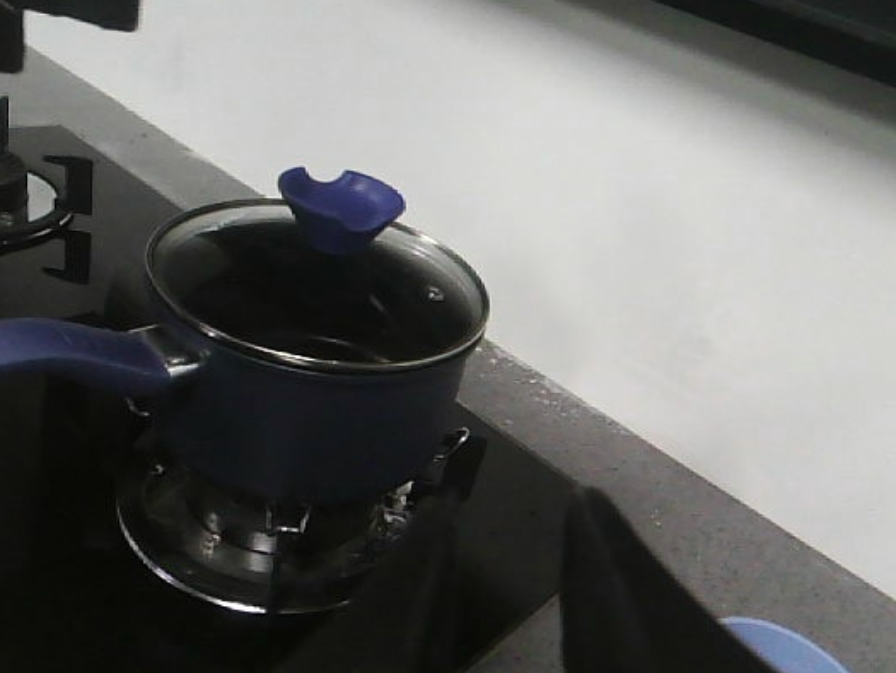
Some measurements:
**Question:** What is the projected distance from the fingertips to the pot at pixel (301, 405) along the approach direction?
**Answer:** That'd be 22.9 cm.

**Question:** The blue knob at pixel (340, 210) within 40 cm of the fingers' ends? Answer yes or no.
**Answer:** Yes.

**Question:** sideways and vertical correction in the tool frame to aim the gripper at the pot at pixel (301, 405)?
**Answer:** The gripper should go 9.4 cm left and 8.9 cm down.

